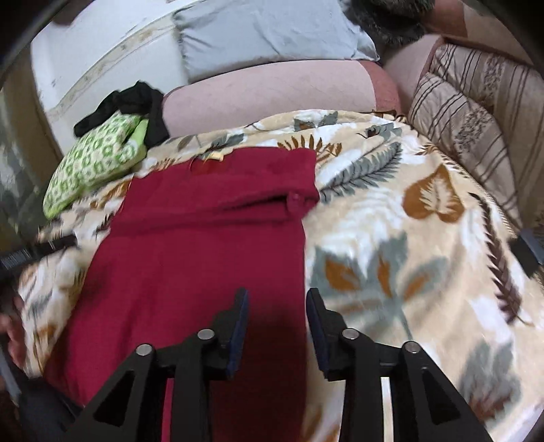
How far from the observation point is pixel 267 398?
0.425 ft

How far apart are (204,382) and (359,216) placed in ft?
0.810

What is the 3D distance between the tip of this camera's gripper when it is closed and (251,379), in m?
0.079

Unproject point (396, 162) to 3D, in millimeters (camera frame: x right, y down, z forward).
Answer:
(222, -143, 316)

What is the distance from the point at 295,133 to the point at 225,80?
1.013 ft

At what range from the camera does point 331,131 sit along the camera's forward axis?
408 mm

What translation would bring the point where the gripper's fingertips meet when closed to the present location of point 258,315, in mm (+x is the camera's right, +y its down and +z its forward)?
(-15, 31, 53)

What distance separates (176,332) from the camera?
0.590ft

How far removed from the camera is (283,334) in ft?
0.546

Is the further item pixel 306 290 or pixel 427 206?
pixel 427 206

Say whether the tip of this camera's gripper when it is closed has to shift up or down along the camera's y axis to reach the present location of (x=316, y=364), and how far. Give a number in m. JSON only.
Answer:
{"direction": "down", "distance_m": 0.065}

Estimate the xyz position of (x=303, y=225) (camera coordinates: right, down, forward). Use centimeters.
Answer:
(3.6, -1.9, 25.5)

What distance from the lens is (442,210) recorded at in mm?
211

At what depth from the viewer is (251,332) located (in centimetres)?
17.2

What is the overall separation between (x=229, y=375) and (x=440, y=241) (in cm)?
25.6

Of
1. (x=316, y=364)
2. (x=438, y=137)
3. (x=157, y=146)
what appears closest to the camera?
(x=316, y=364)

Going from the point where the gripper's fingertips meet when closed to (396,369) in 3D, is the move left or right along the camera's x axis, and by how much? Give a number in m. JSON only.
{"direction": "right", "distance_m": 0.048}

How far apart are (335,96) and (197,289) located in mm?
553

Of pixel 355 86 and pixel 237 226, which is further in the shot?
pixel 355 86

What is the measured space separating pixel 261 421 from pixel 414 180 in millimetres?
379

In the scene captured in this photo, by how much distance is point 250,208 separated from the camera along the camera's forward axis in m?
0.270

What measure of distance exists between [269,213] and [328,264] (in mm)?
96

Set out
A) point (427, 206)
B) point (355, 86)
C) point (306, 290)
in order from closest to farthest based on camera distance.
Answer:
1. point (306, 290)
2. point (427, 206)
3. point (355, 86)

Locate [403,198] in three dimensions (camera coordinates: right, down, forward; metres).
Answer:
(0.188, -0.063, 0.258)

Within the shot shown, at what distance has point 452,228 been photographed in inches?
7.65

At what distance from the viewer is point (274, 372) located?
144 millimetres

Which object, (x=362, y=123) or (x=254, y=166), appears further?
(x=362, y=123)
